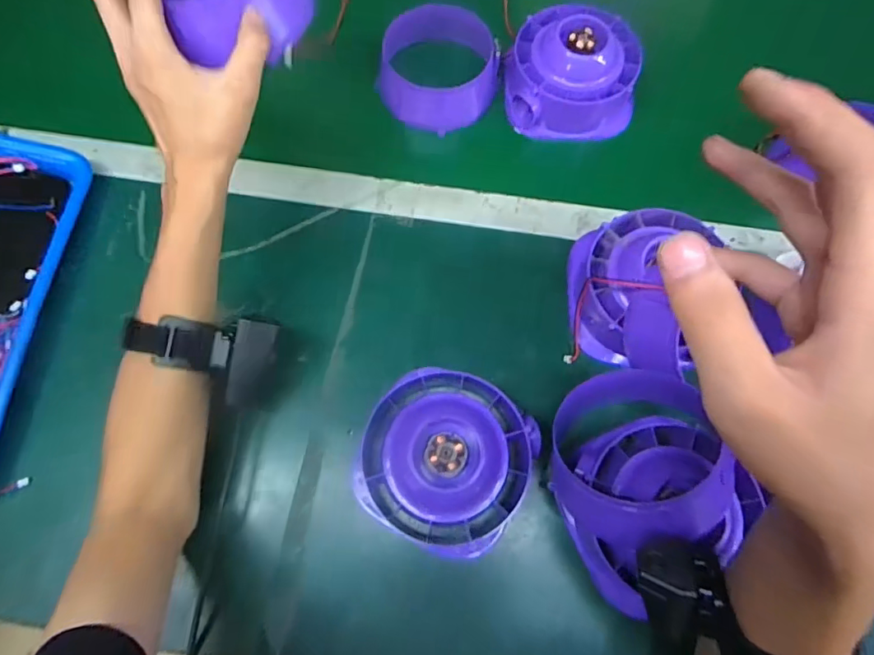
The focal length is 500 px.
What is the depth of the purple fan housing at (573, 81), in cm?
52.5
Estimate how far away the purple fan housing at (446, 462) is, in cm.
39.3
